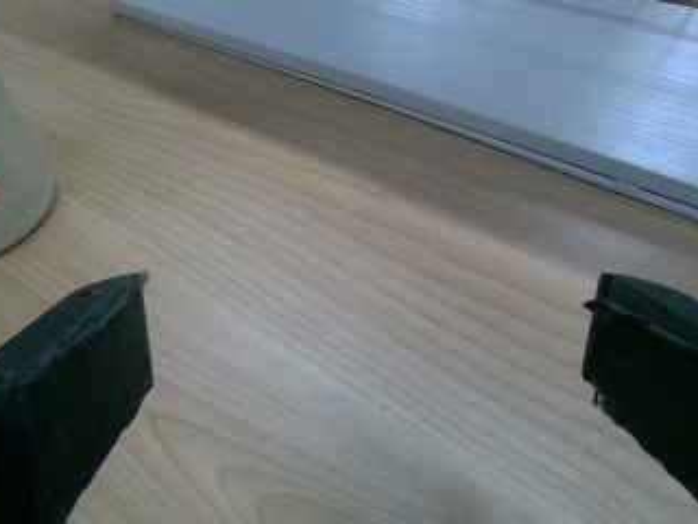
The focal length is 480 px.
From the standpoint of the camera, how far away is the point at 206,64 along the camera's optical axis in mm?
284

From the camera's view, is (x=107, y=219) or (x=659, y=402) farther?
(x=107, y=219)

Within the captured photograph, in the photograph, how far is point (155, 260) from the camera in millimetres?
195

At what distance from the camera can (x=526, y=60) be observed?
0.248m

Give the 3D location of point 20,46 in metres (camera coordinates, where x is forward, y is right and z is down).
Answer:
(0.304, -0.220, -0.144)

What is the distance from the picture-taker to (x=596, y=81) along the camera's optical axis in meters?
0.235

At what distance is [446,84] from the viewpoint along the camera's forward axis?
0.238 metres

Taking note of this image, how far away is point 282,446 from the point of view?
150 millimetres

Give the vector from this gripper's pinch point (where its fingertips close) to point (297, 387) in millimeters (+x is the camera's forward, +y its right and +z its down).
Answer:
(49, -21, 37)

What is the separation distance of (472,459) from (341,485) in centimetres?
4.1

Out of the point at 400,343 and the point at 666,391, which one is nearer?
the point at 666,391

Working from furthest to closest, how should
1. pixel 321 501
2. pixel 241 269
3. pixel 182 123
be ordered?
pixel 182 123
pixel 241 269
pixel 321 501

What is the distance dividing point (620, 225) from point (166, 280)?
0.188 m

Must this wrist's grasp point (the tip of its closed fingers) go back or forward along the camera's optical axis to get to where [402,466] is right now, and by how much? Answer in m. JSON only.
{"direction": "forward", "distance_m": 0.034}

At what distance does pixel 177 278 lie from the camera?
18.9cm

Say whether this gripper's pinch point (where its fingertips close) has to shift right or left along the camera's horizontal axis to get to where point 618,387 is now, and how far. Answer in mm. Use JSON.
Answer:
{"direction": "right", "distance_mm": 43}

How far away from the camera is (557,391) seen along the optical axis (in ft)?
0.525

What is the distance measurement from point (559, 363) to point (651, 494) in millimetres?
44

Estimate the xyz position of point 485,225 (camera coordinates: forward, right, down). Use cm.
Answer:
(20.3, 5.7, -1.5)

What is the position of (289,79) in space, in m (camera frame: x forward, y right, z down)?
(0.271, -0.035, -0.105)

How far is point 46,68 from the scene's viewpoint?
28.6 cm

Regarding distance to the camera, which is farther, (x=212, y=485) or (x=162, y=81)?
(x=162, y=81)

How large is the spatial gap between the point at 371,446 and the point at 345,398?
1.8cm

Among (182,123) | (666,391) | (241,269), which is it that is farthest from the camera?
(182,123)

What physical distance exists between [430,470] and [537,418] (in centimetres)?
3.9

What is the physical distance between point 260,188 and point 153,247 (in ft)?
0.179

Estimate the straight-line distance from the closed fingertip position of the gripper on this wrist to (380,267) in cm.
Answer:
7.9
